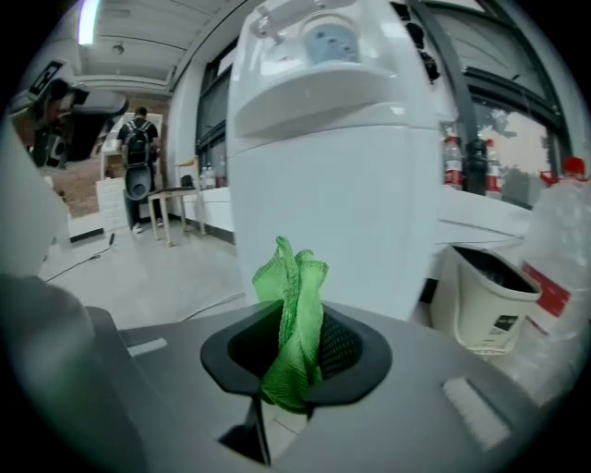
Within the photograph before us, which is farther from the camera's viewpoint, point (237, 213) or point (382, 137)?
point (237, 213)

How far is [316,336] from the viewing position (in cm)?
8.5

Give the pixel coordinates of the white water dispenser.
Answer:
[342,186]

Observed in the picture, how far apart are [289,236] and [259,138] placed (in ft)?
0.463

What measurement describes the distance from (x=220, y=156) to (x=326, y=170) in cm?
173.9

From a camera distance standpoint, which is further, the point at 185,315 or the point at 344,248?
the point at 185,315

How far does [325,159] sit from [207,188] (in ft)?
4.263

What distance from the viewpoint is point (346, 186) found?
0.129m

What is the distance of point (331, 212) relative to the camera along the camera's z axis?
0.145m

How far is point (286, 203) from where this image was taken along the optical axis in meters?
0.172

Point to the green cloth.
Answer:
(294, 315)

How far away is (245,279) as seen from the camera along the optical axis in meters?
0.276

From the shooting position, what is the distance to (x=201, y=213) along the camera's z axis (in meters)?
1.076

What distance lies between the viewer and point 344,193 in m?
0.132

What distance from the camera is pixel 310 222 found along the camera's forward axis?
0.530ft

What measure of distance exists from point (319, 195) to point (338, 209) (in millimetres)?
25

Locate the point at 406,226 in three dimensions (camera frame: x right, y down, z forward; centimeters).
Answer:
(10.1, -0.6, 10.9)

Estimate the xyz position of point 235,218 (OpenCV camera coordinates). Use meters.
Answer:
(-0.112, -0.026, 0.241)

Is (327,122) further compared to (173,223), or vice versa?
(173,223)
